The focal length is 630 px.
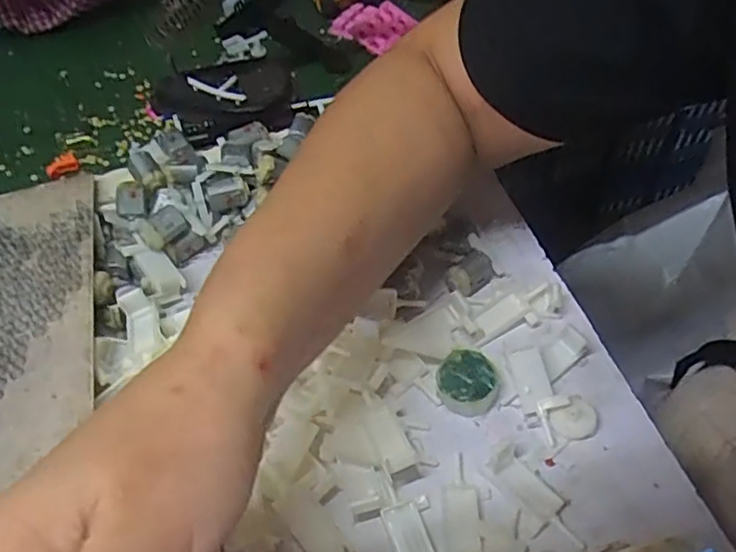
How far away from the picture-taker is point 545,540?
0.30 meters

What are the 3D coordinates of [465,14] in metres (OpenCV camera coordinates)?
(0.049, -0.132, 0.319)

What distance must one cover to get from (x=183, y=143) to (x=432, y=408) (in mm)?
270

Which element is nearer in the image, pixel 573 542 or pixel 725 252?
pixel 573 542

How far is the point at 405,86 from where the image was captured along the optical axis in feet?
1.06

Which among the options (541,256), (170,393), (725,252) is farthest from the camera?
(725,252)

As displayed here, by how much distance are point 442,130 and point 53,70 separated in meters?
0.43

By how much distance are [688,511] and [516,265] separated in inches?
6.61

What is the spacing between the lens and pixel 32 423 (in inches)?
12.13

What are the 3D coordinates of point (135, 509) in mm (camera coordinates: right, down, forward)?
(-60, 60, 164)

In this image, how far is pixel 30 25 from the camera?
62.4cm

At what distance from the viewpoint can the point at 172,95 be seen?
20.38 inches

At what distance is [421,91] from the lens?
321 millimetres

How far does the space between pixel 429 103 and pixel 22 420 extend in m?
0.25

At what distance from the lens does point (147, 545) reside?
0.535ft

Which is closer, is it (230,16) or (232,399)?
(232,399)

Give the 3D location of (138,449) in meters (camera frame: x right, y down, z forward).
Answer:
(-0.062, 0.047, 0.172)

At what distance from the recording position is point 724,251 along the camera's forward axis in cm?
69.4

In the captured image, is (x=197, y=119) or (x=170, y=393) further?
(x=197, y=119)

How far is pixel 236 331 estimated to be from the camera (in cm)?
20.8

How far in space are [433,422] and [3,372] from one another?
228 millimetres

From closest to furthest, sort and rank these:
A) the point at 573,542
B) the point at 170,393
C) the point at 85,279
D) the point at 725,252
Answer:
1. the point at 170,393
2. the point at 573,542
3. the point at 85,279
4. the point at 725,252

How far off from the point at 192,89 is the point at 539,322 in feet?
1.09
